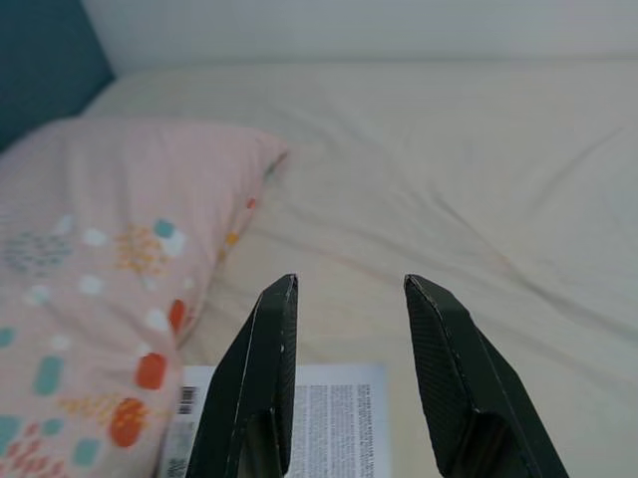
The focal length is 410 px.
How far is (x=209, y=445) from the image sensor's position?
0.206 feet

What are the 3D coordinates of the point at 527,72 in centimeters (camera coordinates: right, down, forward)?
(41.9, -32.4, 81.1)

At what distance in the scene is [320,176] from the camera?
61.5 centimetres

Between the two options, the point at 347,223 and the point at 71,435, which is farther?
the point at 347,223

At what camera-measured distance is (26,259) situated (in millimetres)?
359

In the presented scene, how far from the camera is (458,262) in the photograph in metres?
0.488

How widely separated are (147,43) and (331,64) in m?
0.402

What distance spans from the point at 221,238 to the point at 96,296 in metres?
0.157

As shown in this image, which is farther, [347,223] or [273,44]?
[273,44]

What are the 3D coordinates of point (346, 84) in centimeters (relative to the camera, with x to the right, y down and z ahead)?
(5.5, -30.0, 81.4)

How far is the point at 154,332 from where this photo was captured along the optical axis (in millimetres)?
357

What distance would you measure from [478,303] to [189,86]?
706 millimetres

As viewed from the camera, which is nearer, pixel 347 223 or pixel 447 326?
pixel 447 326

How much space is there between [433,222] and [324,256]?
0.153m

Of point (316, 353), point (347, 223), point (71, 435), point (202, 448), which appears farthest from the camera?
point (347, 223)

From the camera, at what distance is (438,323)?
0.278 ft

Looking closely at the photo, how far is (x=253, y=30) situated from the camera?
33.50 inches

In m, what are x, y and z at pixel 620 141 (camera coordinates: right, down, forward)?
(0.473, -0.144, 0.635)

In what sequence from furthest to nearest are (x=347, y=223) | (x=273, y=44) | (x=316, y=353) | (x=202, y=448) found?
(x=273, y=44) → (x=347, y=223) → (x=316, y=353) → (x=202, y=448)

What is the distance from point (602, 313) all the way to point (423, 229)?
21.3 cm

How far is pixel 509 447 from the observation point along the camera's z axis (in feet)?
0.210

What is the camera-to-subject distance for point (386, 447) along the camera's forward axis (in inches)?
13.71

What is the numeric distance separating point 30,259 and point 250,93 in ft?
1.832
